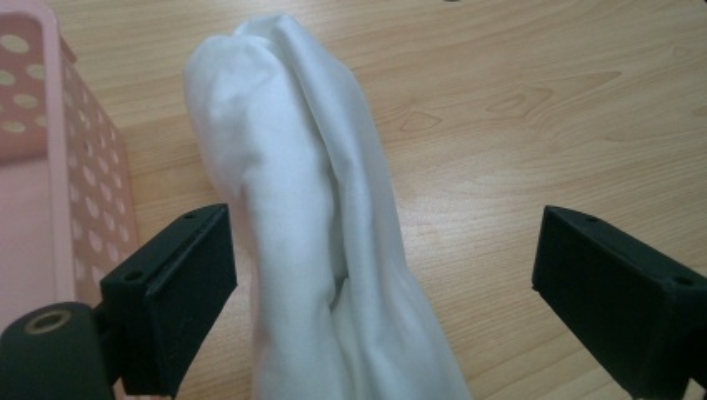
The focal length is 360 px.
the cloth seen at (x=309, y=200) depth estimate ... 12.9 centimeters
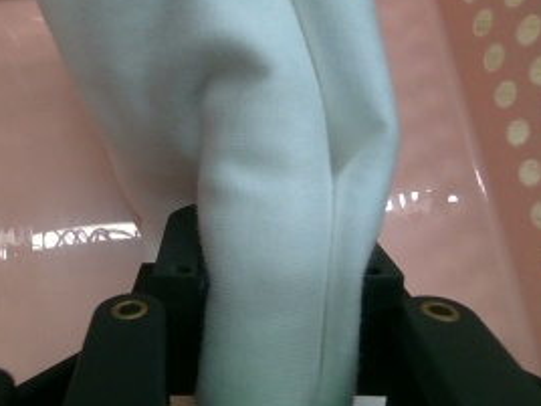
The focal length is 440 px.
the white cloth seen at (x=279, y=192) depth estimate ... 7.0 centimeters
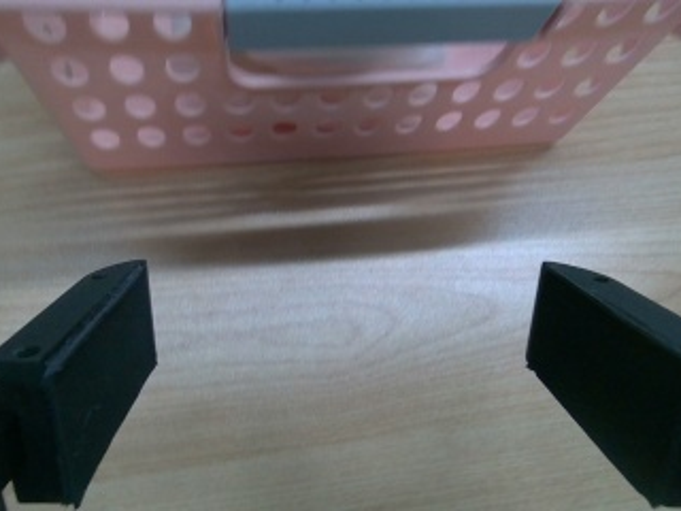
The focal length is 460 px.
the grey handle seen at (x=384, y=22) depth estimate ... 10.7 centimeters
